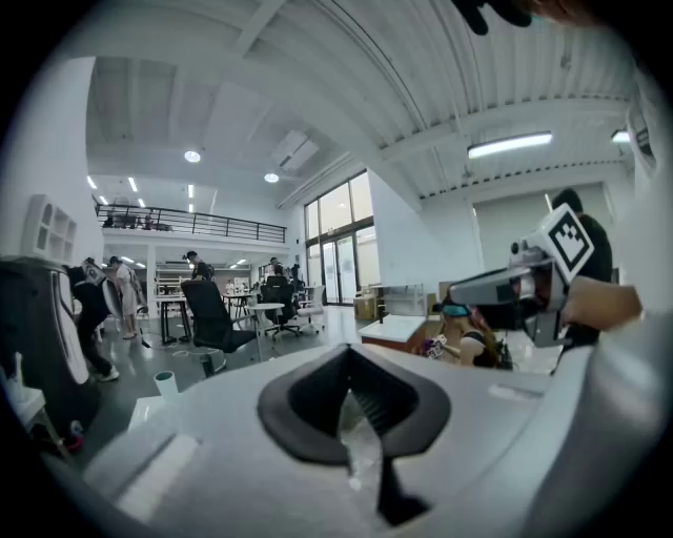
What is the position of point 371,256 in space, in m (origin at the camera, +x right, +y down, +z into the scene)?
(0.824, -0.306, 4.545)

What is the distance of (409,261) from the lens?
11.589 feet

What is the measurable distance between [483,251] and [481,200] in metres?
1.05

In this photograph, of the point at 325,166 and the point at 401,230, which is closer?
the point at 401,230

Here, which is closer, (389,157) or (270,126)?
(389,157)

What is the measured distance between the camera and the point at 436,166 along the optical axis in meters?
2.10

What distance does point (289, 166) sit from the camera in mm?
4573

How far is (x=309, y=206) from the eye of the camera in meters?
6.18

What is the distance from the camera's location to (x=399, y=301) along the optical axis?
354.1cm

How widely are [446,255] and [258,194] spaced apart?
698.0cm

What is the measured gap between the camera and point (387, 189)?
382.7 cm

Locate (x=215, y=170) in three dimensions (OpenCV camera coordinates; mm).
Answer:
(-4581, -3465, 4222)

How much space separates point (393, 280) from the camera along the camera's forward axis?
12.409ft

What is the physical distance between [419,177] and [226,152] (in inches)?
227.34

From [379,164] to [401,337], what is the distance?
2013 mm

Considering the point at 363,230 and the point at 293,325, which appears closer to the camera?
the point at 293,325

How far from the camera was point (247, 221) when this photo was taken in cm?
538.2

